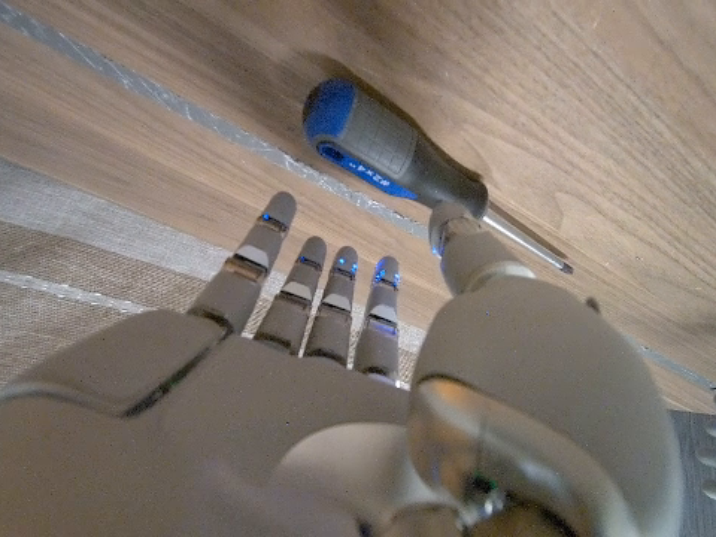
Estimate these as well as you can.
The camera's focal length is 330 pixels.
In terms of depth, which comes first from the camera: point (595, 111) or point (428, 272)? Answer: point (595, 111)
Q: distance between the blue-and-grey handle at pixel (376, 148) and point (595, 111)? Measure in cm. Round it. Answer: 10
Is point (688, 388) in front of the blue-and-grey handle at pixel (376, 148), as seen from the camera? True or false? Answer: false
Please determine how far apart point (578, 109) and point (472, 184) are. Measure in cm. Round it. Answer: 5
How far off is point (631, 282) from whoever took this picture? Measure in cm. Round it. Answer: 26
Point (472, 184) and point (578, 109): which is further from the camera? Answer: point (472, 184)
